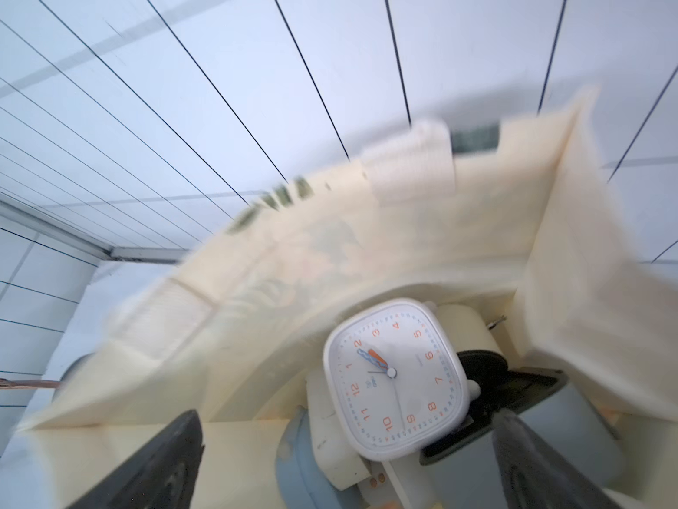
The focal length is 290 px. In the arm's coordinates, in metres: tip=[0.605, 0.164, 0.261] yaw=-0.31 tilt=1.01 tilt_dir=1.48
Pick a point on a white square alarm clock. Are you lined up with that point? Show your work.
White square alarm clock: at (397, 378)
Spot straight below the gripper: (401, 429)
Error right in the picture ≈ -0.001 m
Error up in the picture ≈ 0.026 m
Picture right, in the arm's axes = (cos(yaw), sin(yaw)) = (cos(-0.31), sin(-0.31)) = (0.952, -0.305)
Picture up, in the arm's axes = (-sin(yaw), cos(yaw)) = (0.305, 0.952)
Move = error right · picture right + error up · picture up = -0.001 · (0.952, -0.305) + 0.026 · (0.305, 0.952) = (0.007, 0.025) m
Target = tip + move = (0.605, 0.164) + (0.007, 0.025) = (0.612, 0.189) m
Length of the move = √(0.007² + 0.025²) = 0.026 m
Lined up (within 0.02 m)? 0.026 ≥ 0.02, so no
